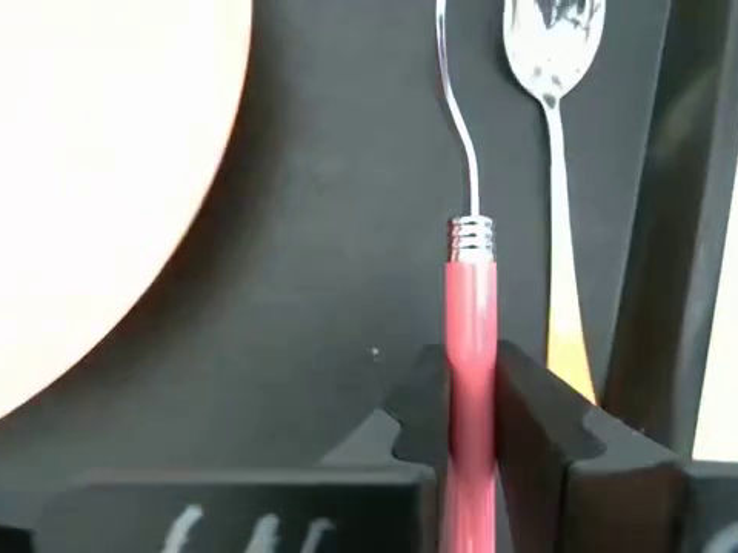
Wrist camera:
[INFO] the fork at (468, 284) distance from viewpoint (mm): 97
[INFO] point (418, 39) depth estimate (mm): 171
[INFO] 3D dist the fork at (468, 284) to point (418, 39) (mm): 112
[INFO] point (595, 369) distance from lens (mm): 166
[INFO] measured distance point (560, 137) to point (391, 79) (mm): 62
